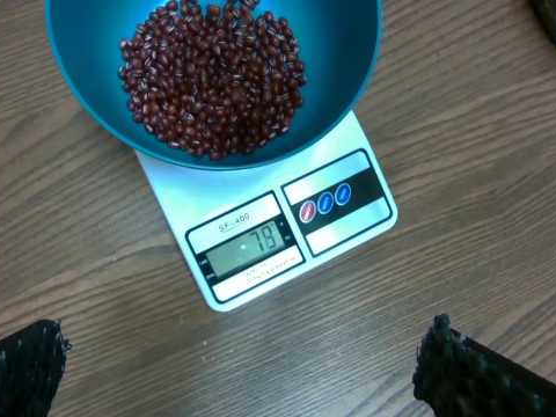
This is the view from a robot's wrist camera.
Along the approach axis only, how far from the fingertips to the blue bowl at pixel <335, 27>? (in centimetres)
around 18.7cm

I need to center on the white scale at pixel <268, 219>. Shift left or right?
right

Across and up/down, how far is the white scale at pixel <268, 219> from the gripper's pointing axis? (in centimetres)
1.4cm right; 4.8cm down

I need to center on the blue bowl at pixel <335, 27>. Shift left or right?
right

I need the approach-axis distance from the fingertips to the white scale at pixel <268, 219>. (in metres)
around 0.160m

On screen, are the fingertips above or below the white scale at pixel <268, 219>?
below

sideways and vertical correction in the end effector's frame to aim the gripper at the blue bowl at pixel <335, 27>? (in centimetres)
5.4cm right; 7.2cm up

